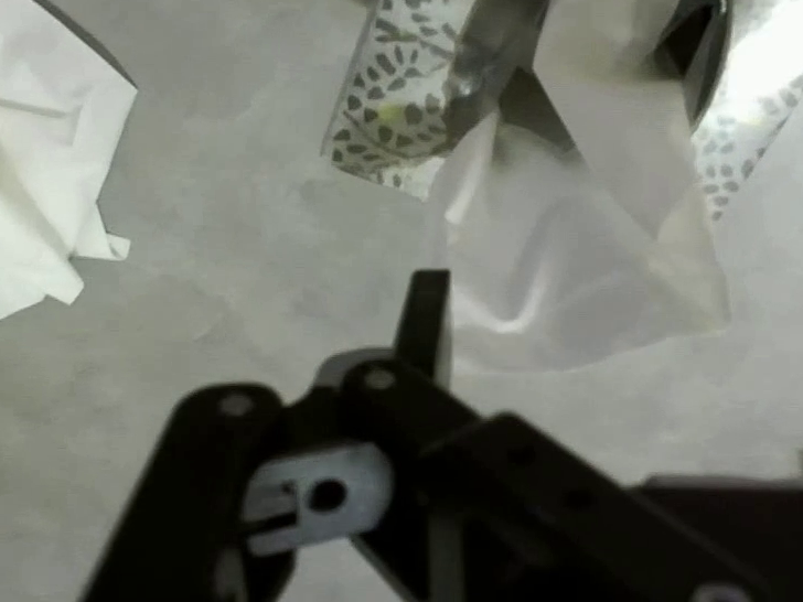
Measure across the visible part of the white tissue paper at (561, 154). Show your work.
True span ≈ 6.5 cm
Edge pixels: (443, 164), (691, 144)
Apparent span = √((691 − 443)² + (164 − 144)²) = 249 px
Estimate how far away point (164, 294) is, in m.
0.43
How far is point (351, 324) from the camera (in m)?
0.43
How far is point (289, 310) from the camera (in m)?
0.43
